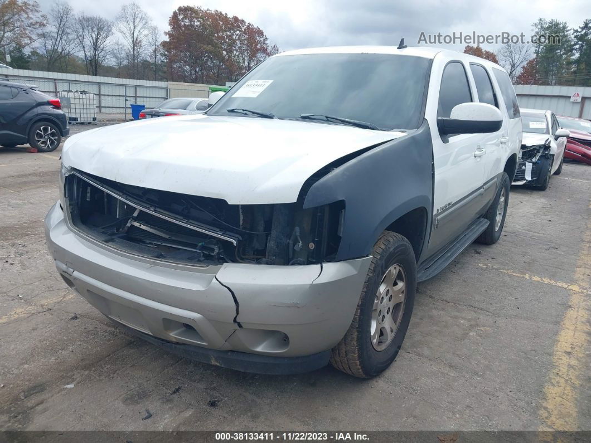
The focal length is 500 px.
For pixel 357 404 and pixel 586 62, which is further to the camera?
pixel 586 62

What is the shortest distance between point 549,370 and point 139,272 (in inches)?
101

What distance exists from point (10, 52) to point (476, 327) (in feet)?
178

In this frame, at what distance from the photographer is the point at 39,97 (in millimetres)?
11063

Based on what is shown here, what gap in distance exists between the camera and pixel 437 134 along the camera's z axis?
3.34m

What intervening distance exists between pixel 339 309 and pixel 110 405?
1.33 metres

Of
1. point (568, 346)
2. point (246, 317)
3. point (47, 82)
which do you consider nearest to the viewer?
point (246, 317)

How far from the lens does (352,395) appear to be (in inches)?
109

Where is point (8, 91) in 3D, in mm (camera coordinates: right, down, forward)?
(-6069, -2756, 10563)

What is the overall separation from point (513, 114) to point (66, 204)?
15.7ft

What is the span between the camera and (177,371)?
296cm

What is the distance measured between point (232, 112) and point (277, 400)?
2.17 metres

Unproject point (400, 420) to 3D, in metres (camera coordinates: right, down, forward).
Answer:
(0.54, 1.03, 2.58)

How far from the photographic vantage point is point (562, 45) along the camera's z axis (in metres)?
62.7

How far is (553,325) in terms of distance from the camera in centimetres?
383

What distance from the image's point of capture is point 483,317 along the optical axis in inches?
153

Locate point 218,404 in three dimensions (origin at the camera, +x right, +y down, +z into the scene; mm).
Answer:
(-411, 973, 2662)

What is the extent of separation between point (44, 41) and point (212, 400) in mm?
58365

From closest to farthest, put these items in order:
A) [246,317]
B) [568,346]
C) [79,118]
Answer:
[246,317]
[568,346]
[79,118]

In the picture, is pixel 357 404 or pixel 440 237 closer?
pixel 357 404

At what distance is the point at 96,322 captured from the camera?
3494 millimetres

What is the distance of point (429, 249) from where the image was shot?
345cm
